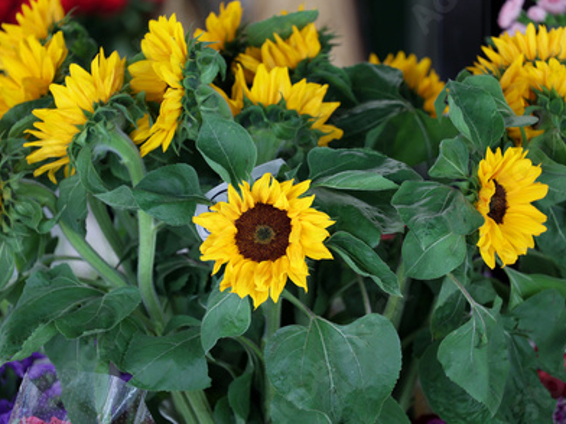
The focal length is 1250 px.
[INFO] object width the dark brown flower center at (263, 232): 5.0 centimeters
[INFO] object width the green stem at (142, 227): 1.7 centimeters
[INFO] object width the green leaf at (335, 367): 12.4 centimeters
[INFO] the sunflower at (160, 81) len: 12.3 centimeters
